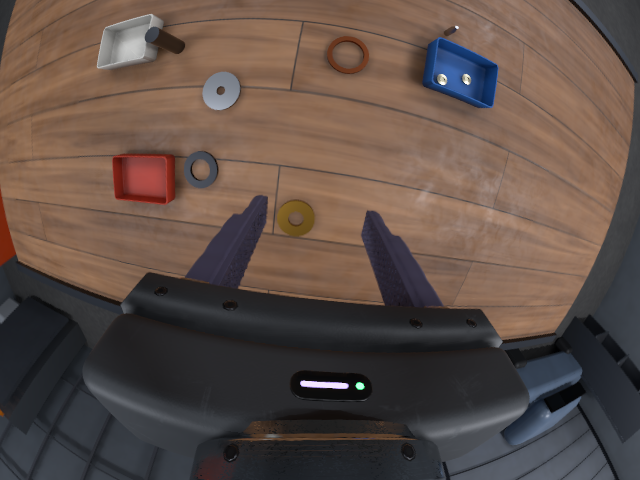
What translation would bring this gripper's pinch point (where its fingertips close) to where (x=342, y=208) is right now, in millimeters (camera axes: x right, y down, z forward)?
(44, -37, 243)

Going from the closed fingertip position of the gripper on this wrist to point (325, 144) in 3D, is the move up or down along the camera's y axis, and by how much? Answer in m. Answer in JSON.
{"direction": "up", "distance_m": 0.139}

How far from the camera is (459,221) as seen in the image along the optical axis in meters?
0.46

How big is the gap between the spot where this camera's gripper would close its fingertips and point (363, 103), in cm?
27.4

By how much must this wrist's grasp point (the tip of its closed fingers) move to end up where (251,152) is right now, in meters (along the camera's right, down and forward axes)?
(-0.113, -0.130, 0.196)

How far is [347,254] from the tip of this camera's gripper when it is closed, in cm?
29.2

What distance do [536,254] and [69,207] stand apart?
1.24 m

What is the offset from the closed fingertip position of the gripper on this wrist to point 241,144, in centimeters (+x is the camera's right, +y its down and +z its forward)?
(-13.1, -14.3, 18.9)

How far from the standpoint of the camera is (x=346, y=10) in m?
0.30

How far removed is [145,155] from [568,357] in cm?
407.4

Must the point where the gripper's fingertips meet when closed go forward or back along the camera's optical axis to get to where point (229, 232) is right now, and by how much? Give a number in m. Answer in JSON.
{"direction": "back", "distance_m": 0.074}

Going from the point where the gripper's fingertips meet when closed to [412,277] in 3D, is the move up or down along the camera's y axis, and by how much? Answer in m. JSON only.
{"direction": "down", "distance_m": 0.038}

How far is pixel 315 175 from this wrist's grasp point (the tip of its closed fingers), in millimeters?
235

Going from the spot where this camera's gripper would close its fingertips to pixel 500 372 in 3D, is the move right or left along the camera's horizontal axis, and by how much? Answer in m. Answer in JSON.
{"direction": "right", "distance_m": 0.058}

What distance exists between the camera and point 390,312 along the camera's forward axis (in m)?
0.08

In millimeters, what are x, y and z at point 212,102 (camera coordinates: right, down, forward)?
(-180, -231, 355)

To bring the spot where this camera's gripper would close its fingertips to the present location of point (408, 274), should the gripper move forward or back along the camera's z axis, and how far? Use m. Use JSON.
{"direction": "back", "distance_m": 0.085}

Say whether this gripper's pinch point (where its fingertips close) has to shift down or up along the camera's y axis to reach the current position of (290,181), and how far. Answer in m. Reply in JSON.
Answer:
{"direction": "up", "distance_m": 0.081}

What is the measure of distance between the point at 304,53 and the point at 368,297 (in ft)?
1.62

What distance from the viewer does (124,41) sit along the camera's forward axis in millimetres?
280
